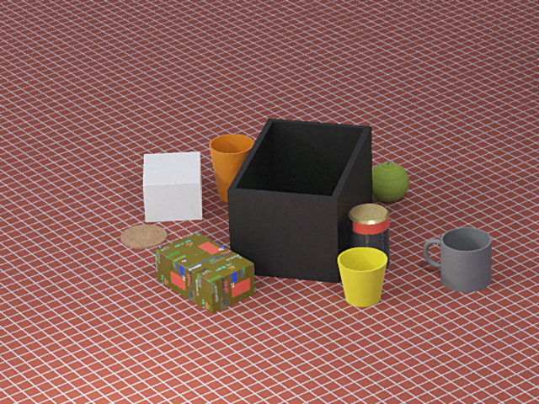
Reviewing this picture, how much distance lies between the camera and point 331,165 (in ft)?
13.649

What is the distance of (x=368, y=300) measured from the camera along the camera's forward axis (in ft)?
12.646

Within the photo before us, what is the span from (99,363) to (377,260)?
53.2 cm

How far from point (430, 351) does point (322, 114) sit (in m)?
0.958

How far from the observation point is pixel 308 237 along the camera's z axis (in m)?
3.908

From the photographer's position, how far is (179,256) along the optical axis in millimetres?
3915

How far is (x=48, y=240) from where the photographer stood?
4120 millimetres

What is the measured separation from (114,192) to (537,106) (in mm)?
921

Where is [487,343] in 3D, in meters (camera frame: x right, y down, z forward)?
(0.371, 0.242, 3.738)

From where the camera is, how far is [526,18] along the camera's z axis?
4958 millimetres

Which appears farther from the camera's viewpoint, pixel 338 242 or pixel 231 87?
pixel 231 87

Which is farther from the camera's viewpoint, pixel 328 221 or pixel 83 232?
pixel 83 232

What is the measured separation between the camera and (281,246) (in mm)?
3930

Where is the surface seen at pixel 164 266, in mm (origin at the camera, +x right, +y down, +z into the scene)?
(-188, 116, 3932)

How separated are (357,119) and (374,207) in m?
0.605

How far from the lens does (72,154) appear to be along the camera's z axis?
4.435 m

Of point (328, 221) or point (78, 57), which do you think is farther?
point (78, 57)
